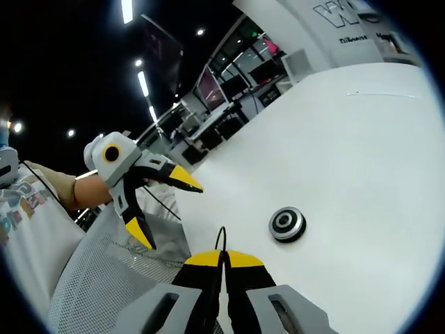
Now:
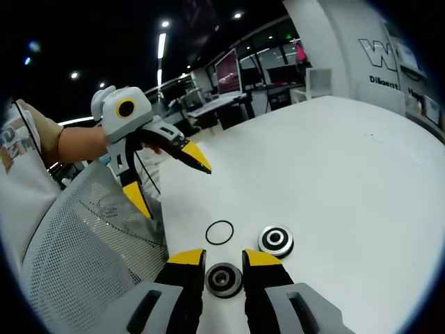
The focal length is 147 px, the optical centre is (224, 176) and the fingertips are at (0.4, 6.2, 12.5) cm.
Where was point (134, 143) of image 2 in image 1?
[133, 182]
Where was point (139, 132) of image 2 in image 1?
[133, 170]
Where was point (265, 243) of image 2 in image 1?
[275, 227]
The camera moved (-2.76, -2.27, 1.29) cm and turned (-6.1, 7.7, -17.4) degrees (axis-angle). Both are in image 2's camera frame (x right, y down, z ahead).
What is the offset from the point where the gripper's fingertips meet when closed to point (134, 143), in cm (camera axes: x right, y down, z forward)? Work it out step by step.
Same point in image 1: (133, 182)
Lens distortion: too large to triangulate
Depth by eye ~ 19.7 cm
Right of the camera ~ -14.1 cm
Down from the camera ~ -5.2 cm
Offset = (right, down, depth) - fingertips = (-14.1, -5.2, 19.7) - (0.4, 6.2, 12.5) = (-14.5, -11.4, 7.2) cm
Would closing now pinch that exact spot? no
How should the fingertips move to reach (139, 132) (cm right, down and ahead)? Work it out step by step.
Same point in image 1: (133, 170)
Lens distortion: too large to triangulate
Depth by eye ~ 18.7 cm
Right of the camera ~ -12.7 cm
Down from the camera ~ -6.6 cm
Offset = (right, down, depth) - fingertips = (-12.7, -6.6, 18.7) - (0.4, 6.2, 12.5) = (-13.1, -12.8, 6.2) cm
Would closing now pinch that exact spot? no
